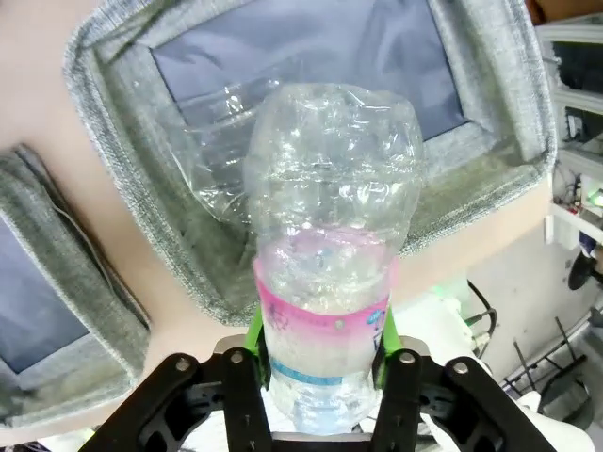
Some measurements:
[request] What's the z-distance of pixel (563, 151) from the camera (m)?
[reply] 1.168 m.
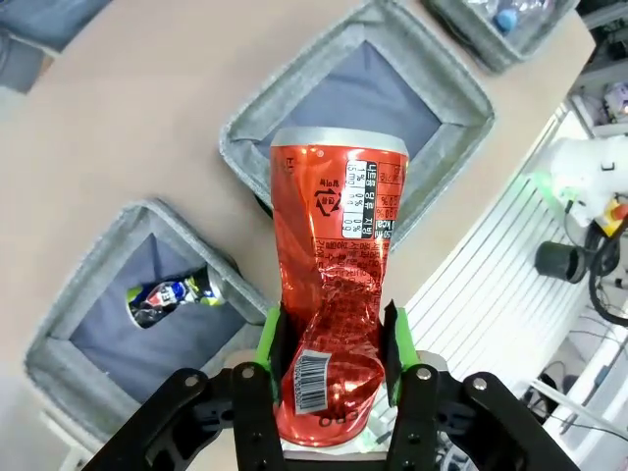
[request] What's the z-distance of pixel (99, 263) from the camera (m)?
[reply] 0.401 m.
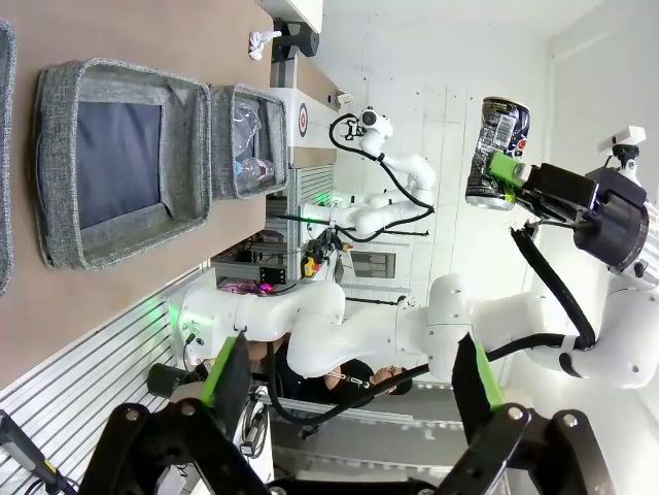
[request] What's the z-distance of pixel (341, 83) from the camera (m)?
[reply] 3.430 m.
